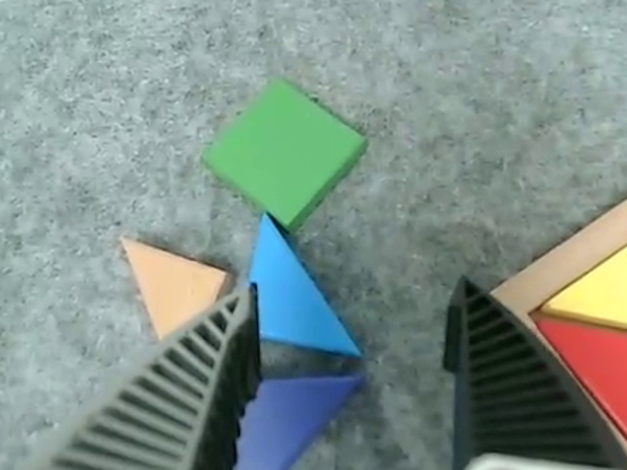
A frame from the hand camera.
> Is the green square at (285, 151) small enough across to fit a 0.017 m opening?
No.
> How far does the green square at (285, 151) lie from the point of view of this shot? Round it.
Approx. 17 cm.
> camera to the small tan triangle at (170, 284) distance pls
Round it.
Approx. 16 cm.
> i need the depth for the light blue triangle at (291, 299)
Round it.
Approx. 16 cm.
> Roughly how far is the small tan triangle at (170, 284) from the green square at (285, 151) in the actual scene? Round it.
Approx. 5 cm.
